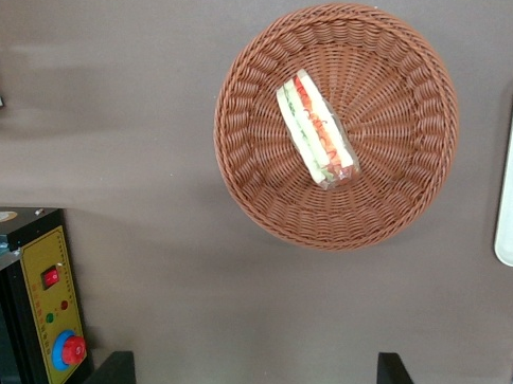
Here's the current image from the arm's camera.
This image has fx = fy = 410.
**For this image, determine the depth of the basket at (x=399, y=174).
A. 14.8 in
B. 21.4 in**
B. 21.4 in

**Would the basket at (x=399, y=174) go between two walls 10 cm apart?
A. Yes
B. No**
B. No

